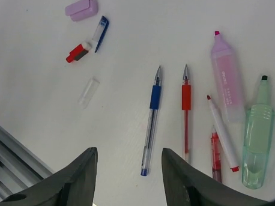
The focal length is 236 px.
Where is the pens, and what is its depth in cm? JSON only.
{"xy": [151, 121], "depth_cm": 29.3}
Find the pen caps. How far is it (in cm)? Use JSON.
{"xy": [81, 8], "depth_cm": 32.3}
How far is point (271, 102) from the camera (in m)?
0.24
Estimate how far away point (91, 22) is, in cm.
33.3
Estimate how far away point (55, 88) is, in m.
0.36
